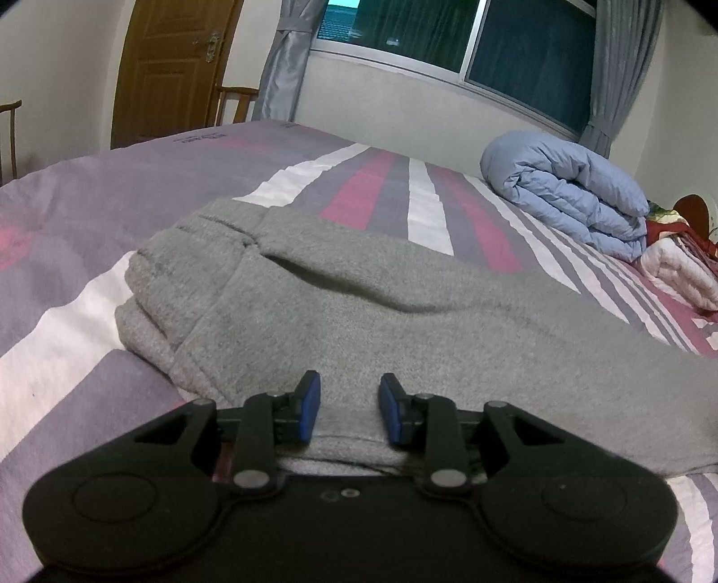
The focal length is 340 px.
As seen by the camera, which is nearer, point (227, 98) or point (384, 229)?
point (384, 229)

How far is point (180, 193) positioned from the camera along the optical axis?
0.311 metres

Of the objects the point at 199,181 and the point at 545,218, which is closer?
the point at 199,181

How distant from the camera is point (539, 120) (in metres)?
1.381

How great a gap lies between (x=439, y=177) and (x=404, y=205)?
0.433 metres

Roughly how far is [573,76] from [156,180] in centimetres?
206.0

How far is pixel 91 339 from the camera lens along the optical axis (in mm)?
130

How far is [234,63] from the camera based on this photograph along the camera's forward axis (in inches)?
51.83

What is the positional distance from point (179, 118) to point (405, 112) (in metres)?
1.228

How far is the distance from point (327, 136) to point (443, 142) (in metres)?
0.763

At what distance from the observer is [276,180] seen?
0.426m

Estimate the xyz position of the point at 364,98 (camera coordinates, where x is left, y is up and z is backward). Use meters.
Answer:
(-0.059, 1.025, -1.419)

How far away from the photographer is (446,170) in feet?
3.391

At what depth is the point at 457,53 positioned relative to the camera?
1283mm

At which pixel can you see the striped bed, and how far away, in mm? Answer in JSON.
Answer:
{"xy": [67, 341], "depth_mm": 121}

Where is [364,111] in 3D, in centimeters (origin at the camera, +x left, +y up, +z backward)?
(-6.1, 96.1, -145.2)

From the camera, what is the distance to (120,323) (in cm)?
13.2

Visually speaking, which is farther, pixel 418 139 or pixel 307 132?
pixel 418 139
